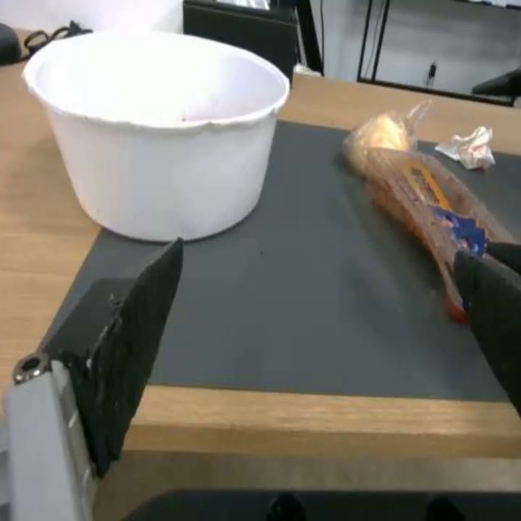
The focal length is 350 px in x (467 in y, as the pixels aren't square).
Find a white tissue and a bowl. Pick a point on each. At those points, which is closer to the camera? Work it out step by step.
White tissue: at (472, 150), depth ≈ 52.0 cm
Bowl: at (144, 129), depth ≈ 24.4 cm
Depths: 24.4 < 52.0
Closer to the camera: bowl
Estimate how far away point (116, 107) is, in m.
0.385
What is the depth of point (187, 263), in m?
0.300
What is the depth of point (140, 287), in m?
0.097
